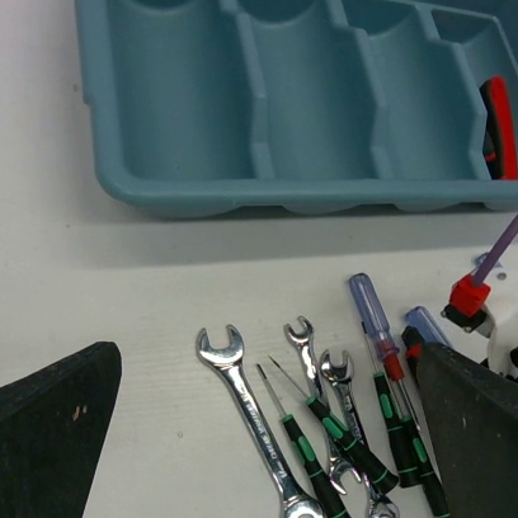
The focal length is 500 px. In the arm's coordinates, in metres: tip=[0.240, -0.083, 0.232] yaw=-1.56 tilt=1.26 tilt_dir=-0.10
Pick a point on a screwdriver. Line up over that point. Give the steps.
Screwdriver: at (338, 516)
Where the gripper would land: (170, 429)
Error right in the picture ≈ 0.128 m
Error up in the picture ≈ -0.062 m
Picture right, in the arm's axes = (cos(yaw), sin(yaw)) = (cos(-1.56), sin(-1.56)) = (0.011, -1.000)
Picture up, in the arm's axes = (-sin(yaw), cos(yaw)) = (1.000, 0.011)
Move = error right × picture right + error up × picture up = 0.128 × (0.011, -1.000) + (-0.062) × (1.000, 0.011) = (-0.061, -0.129) m
New position = tip + move = (0.240, -0.083) + (-0.061, -0.129) = (0.179, -0.212) m
Length of the move = √((-0.061)² + (-0.129)²) = 0.143 m
Lined up before moving (within 0.02 m)? 0.143 ≥ 0.02, so no
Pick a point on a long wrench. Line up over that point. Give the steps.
Long wrench: at (225, 361)
Where the gripper would land: (170, 429)
Error right in the picture ≈ 0.039 m
Error up in the picture ≈ 0.054 m
Picture right, in the arm's axes = (cos(yaw), sin(yaw)) = (cos(-1.56), sin(-1.56)) = (0.011, -1.000)
Picture up, in the arm's axes = (-sin(yaw), cos(yaw)) = (1.000, 0.011)
Move = error right × picture right + error up × picture up = 0.039 × (0.011, -1.000) + 0.054 × (1.000, 0.011) = (0.054, -0.038) m
New position = tip + move = (0.240, -0.083) + (0.054, -0.038) = (0.294, -0.121) m
Length of the move = √(0.054² + (-0.038)²) = 0.066 m
Lined up before moving (within 0.02 m)? 0.066 ≥ 0.02, so no
